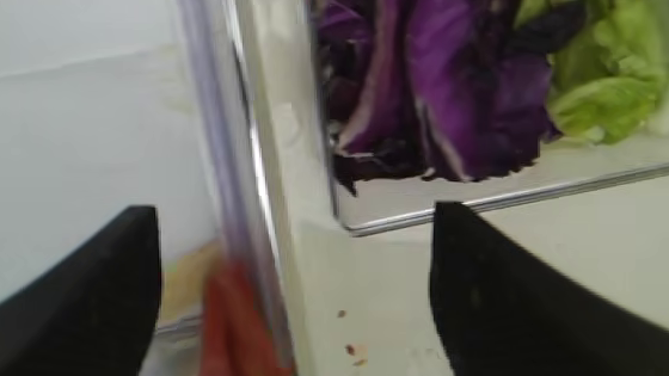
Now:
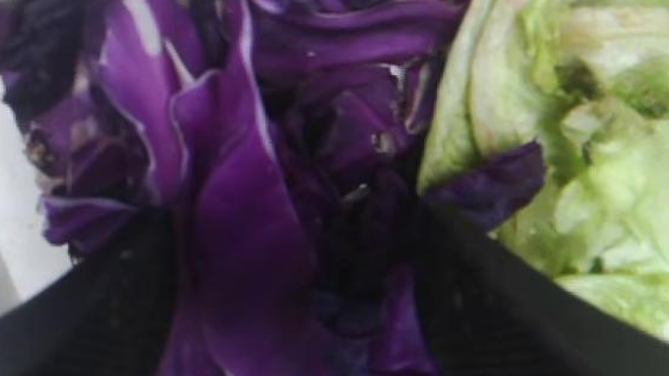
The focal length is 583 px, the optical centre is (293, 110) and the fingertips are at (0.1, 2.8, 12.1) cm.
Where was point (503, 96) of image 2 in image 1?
out of view
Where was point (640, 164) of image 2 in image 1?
[639, 11]
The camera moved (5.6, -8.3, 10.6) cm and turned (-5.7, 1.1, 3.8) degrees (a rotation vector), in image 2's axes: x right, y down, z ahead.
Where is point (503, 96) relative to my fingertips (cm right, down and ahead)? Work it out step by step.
In image 1: out of view, so can't triangulate
Depth by eye ~ 12.8 cm
Right of the camera = (x - centre x) * depth / focal length = (503 - 293) * 12.8 / 583 = 4.6 cm
Down from the camera = (y - centre y) * depth / focal length = (96 - 110) * 12.8 / 583 = -0.3 cm
Offset = (right, down, depth) - fingertips = (4.6, -0.3, 12.8) - (0.1, 2.8, 12.1) = (4.5, -3.1, 0.7) cm
Between the fingers? no
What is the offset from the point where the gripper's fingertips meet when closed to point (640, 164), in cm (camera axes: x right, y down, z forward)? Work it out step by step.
In image 1: (639, 11)
Lens distortion: small
Without the rotation = (639, 11) rotated by (5.7, -1.1, -3.8) degrees = (623, -71)
Disparity in y = -71 - 164 = -235 px
Pixels from centre = -71 - 110 = -181 px
Depth = (focal length * move down - pixels from centre * move ahead) / disparity = (583 * (-8.3) - (-181) * 10.6) / (-235) = (-4838.9 - (-1918.6)) / (-235) = -2920.3 / (-235) = 12.4 cm
Right of the camera = (x - centre x) * depth / focal length = (640 - 293) * 12.4 / 583 = 7.4 cm
Down from the camera = (y - centre y) * depth / focal length = (164 - 110) * 12.4 / 583 = 1.1 cm
Offset = (right, down, depth) - fingertips = (7.4, 1.1, 12.4) - (0.1, 2.8, 12.1) = (7.3, -1.7, 0.3) cm
Between the fingers? no
